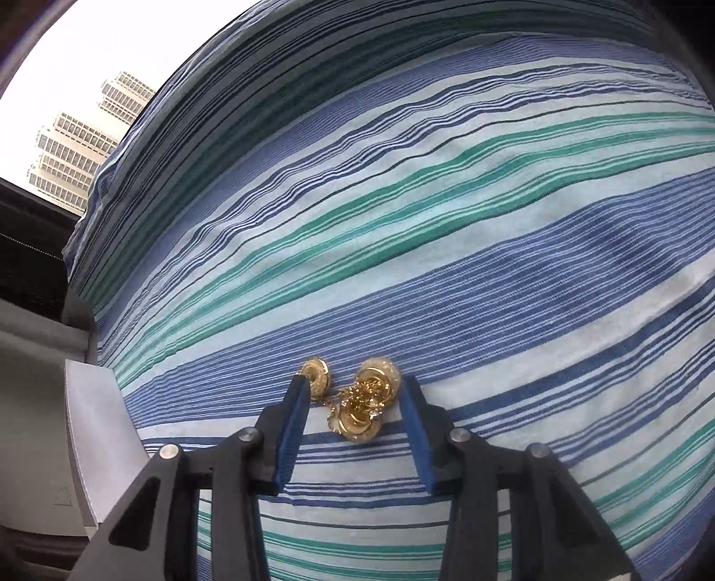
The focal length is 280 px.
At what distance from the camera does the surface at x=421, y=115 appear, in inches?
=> 6.0 inches
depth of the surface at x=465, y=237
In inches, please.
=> 4.9 inches
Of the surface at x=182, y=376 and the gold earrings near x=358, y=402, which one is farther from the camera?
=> the surface at x=182, y=376
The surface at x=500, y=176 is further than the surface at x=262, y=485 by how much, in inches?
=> 2.4 inches
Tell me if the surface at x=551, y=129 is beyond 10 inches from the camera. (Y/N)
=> N
